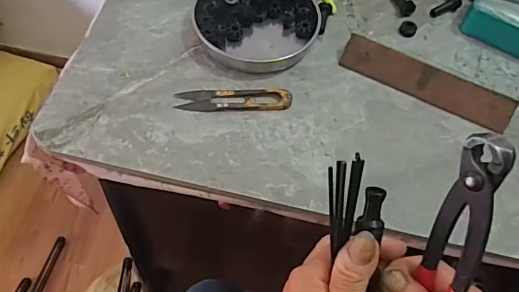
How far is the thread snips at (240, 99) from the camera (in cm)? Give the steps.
Edges: (177, 102), (292, 99)
True span ≈ 11.8 cm
Span in the image = sqrt((292 - 177)^2 + (102 - 99)^2) = 115 px
Focal length ≈ 470 px
Distance from the camera = focal length * true span / span in the image = 470 * 11.8 / 115 = 48.2 cm
